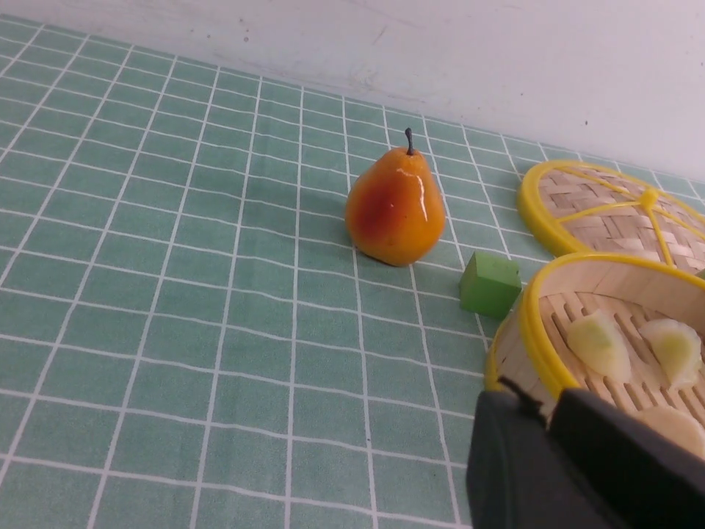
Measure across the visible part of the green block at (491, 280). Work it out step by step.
True span ≈ 4.6 cm
Edges: (482, 314), (499, 256)
Span in the image = sqrt((499 - 482)^2 + (314 - 256)^2) = 60 px
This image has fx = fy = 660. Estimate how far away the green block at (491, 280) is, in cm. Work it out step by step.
Distance = focal length * true span / span in the image = 660 * 4.6 / 60 = 50.6 cm
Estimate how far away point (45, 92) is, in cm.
60.1
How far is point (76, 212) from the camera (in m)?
0.485
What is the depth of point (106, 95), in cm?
62.3
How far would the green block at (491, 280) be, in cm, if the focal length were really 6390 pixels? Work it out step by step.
Distance = focal length * true span / span in the image = 6390 * 4.6 / 60 = 489.9 cm
